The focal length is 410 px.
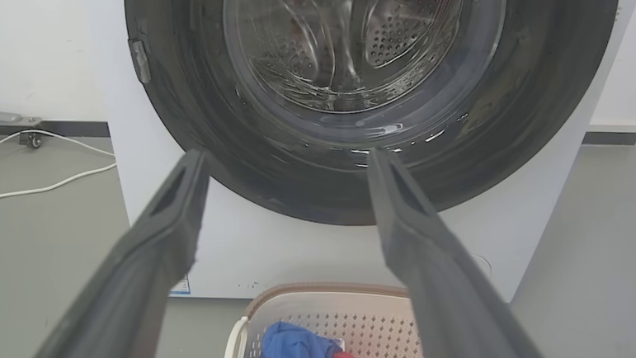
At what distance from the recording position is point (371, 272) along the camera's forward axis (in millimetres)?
655

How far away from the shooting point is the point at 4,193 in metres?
0.934

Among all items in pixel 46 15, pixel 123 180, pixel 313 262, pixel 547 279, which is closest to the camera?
pixel 123 180

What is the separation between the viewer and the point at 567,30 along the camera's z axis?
15.96 inches

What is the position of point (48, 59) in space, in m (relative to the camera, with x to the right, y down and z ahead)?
(-0.730, -0.319, 1.021)

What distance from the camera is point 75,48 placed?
1006 mm

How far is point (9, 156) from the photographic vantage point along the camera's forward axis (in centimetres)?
105.6

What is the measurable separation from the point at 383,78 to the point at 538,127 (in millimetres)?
188

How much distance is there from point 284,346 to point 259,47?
1.132 feet

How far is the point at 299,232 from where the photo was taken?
1.970 ft

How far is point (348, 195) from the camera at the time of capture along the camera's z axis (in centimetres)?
51.4

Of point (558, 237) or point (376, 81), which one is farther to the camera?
point (558, 237)

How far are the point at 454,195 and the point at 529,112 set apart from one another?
0.127 m

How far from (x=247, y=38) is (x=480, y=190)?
334 mm

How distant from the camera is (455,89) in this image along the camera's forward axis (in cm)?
50.2

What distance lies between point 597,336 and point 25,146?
4.599 feet

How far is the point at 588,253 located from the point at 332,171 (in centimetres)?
66.8

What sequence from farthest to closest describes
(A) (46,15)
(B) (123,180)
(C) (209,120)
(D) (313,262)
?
(A) (46,15) → (D) (313,262) → (B) (123,180) → (C) (209,120)

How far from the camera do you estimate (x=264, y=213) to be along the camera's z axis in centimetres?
57.9

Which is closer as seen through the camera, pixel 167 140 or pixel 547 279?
pixel 167 140

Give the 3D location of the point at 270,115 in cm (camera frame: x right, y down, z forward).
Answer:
(-6.1, -7.9, 50.3)

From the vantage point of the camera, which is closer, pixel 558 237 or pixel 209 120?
pixel 209 120

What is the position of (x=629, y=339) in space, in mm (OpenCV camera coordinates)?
(513, 264, 705)
